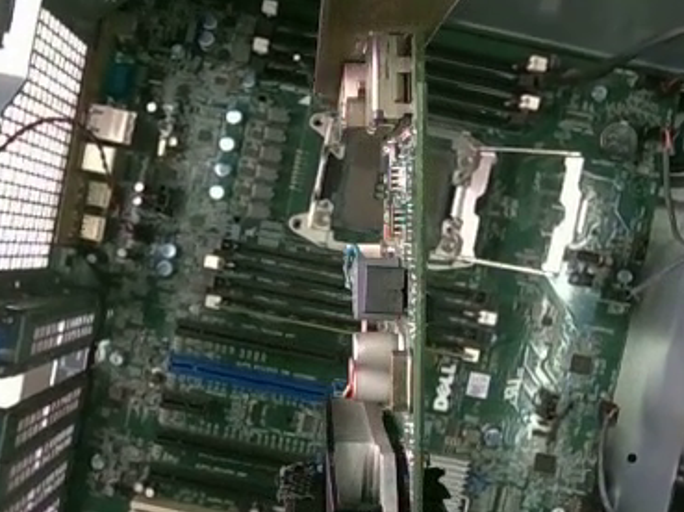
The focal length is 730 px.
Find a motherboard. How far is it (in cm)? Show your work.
Pixel: (232, 201)
Endpoints: (86, 249), (624, 340)
Apparent size = √((624 − 86)² + (340 − 249)²) = 546 px
Physical size ≈ 29.7 cm
Distance = focal length × physical size ÷ apparent size = 730 × 29.7 ÷ 546 = 39.7 cm
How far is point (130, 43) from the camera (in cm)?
39.0
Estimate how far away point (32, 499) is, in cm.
34.8
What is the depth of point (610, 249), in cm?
39.7
